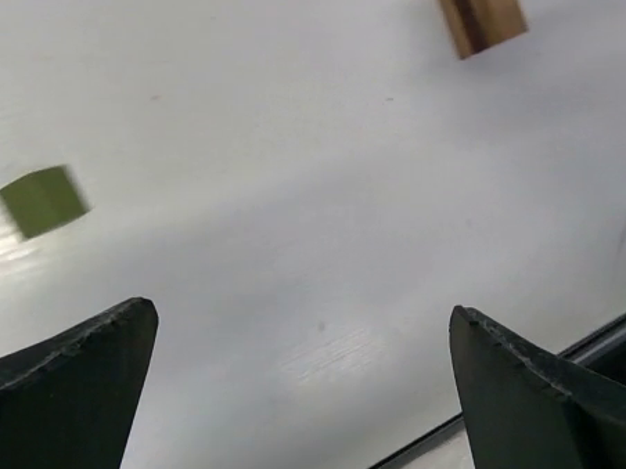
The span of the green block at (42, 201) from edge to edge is 35 mm.
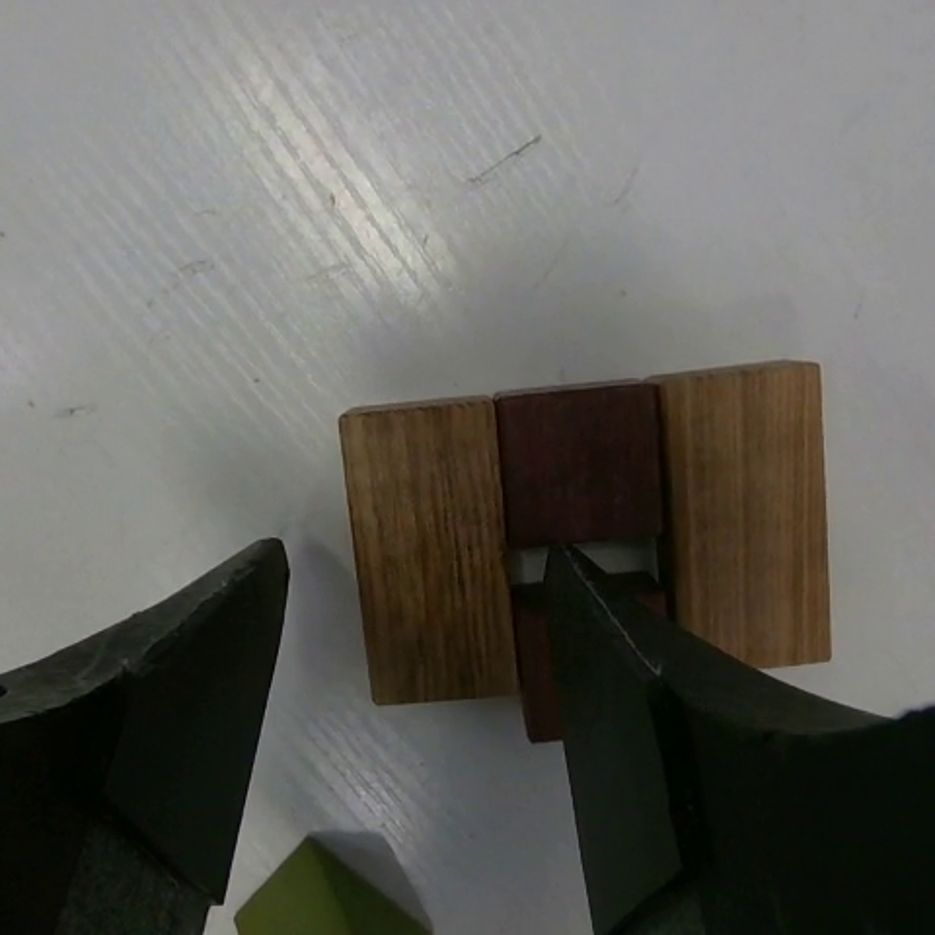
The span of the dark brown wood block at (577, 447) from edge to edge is 29 mm.
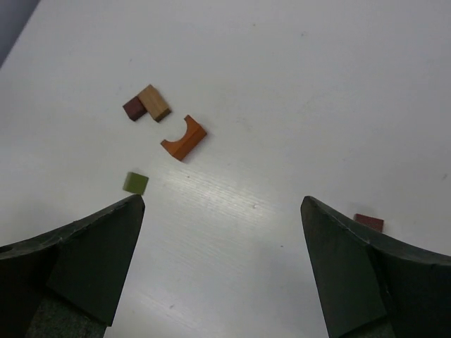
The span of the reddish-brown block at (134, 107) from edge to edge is 29 mm.
